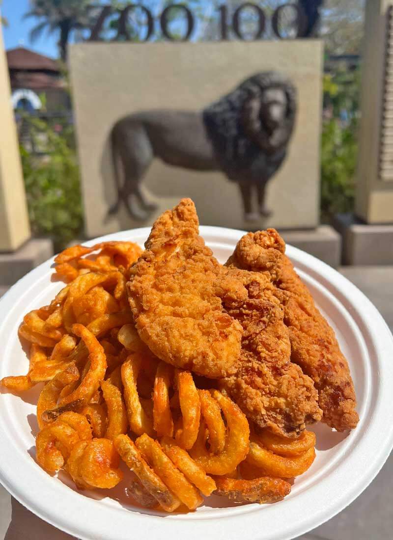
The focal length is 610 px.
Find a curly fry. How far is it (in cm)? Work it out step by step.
Location: (231, 442)
Endpoints: (216, 474), (237, 405)
Size in the image = sqrt((237 - 216)**2 + (474 - 405)**2) = 72 px
True size ~ 3.8 cm
Distance = focal length * true size / size in the image = 610 * 3.8 / 72 = 32.2 cm
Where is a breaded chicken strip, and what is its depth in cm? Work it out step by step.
Location: (266, 344)
Endpoints: (248, 234), (281, 433)
Size in the image = sqrt((281 - 248)**2 + (433 - 234)**2) = 202 px
True size ~ 11.4 cm
Distance = focal length * true size / size in the image = 610 * 11.4 / 202 = 34.4 cm
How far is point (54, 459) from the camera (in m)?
0.318
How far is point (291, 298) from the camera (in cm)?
36.3
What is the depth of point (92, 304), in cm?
36.2
